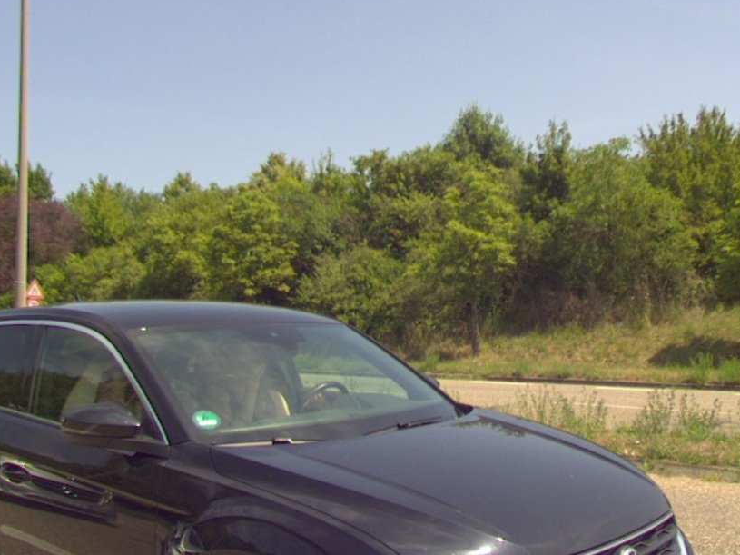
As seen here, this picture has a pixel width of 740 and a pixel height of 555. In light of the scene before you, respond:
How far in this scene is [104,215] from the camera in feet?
163

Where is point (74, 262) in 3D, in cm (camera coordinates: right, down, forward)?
(-1555, -75, 4799)

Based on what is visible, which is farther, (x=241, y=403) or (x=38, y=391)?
(x=241, y=403)

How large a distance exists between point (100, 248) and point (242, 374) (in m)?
47.7

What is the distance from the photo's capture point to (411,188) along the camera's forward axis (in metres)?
36.7

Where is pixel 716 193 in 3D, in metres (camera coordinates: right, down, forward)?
(12.10, -2.82, 31.39)

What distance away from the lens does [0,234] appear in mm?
48553

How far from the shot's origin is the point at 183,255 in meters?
38.3

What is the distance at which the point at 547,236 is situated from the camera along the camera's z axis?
29928 millimetres

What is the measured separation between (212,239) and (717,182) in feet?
69.8

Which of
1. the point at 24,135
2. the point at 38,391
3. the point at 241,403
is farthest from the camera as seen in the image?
the point at 24,135

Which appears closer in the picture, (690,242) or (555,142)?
(690,242)

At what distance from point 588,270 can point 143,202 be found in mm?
35833

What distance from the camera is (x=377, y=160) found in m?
36.9

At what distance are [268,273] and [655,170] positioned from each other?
1600cm

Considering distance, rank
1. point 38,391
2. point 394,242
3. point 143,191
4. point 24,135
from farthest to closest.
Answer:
point 143,191
point 394,242
point 24,135
point 38,391

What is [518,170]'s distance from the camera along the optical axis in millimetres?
39569

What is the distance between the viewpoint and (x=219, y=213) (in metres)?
40.6

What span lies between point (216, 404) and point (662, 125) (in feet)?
105

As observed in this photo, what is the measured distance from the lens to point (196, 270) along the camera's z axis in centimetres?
3834

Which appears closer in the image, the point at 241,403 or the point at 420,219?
the point at 241,403

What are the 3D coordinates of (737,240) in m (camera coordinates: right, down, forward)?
(10.61, -1.04, 25.96)

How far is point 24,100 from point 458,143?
25.9 metres
